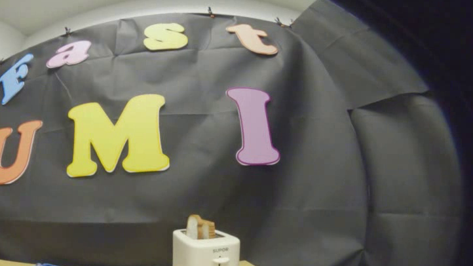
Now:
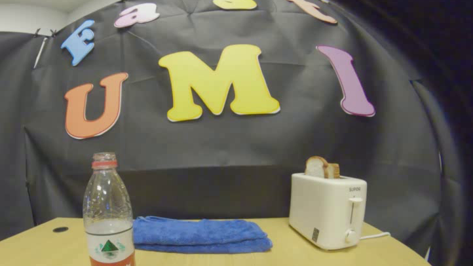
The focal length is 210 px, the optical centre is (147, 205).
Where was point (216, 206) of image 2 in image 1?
[104, 257]
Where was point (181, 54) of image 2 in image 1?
[89, 105]
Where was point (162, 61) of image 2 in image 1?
[71, 112]
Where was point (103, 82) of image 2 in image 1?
[20, 128]
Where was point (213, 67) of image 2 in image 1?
[114, 121]
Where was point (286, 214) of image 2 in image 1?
[171, 265]
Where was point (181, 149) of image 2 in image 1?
[73, 203]
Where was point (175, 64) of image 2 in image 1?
[82, 116]
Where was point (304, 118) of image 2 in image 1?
[194, 175]
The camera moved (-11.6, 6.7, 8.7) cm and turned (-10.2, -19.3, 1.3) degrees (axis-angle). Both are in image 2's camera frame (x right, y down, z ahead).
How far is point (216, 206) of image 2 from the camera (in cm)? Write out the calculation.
Same point in image 1: (104, 257)
Lens distortion: too large to triangulate
Estimated depth ≈ 61.7 cm
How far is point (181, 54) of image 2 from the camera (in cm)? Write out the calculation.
Same point in image 1: (89, 105)
Lens distortion: too large to triangulate
Estimated depth ≈ 55.9 cm
